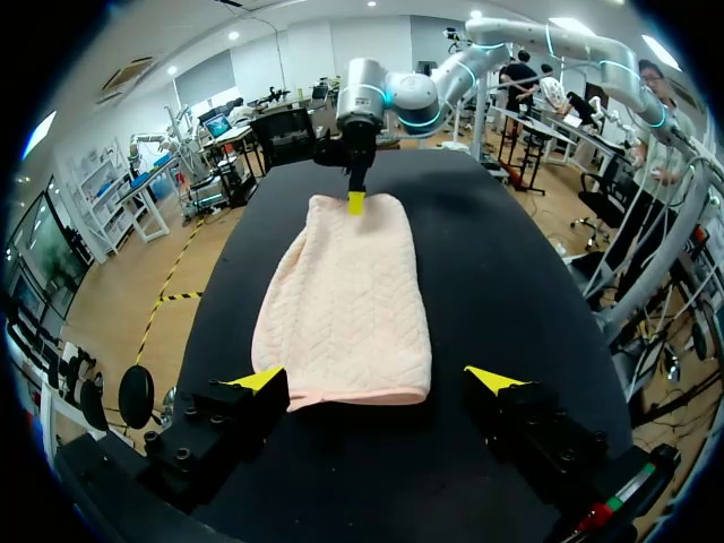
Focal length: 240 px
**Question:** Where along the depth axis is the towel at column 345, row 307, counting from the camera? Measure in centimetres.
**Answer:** 30.1

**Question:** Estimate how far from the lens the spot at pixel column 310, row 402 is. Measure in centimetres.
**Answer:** 20.0

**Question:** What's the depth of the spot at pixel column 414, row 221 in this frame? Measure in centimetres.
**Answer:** 44.2

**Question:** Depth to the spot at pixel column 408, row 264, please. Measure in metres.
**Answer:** 0.330

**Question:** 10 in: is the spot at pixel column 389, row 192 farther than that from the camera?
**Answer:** Yes

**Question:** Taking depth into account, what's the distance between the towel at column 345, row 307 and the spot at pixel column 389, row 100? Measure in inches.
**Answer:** 16.0

